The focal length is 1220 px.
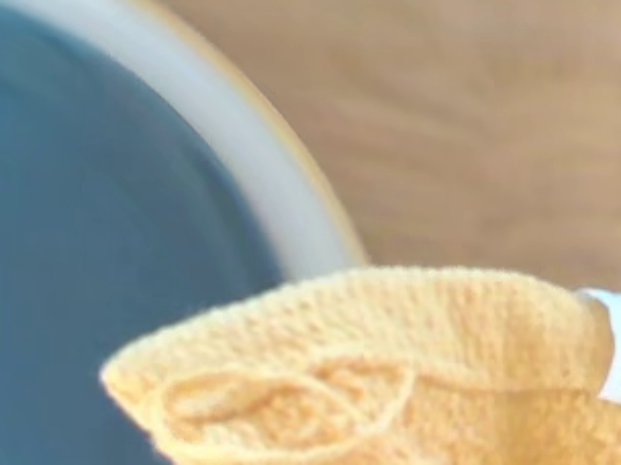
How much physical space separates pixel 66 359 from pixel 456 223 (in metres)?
0.107

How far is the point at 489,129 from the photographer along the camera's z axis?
0.329 meters

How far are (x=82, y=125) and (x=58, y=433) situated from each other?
7.5 cm

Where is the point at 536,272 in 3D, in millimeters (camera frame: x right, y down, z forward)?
(61, 11, 328)

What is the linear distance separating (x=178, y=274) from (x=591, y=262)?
112 millimetres

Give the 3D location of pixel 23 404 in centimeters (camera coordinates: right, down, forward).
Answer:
(-6.9, 4.2, 30.2)

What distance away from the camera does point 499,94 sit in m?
0.330

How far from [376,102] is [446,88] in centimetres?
1.9

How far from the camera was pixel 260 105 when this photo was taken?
0.300 meters

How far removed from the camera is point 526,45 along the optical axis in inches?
13.06

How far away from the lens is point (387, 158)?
32.5cm

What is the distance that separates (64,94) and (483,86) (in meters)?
0.110

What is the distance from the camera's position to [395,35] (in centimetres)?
32.7

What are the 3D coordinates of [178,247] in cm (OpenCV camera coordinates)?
(-3.3, 0.4, 30.5)

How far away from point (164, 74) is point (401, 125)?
66 mm

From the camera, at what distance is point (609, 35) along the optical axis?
0.335m

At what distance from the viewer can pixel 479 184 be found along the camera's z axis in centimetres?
32.8

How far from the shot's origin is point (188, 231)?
304mm
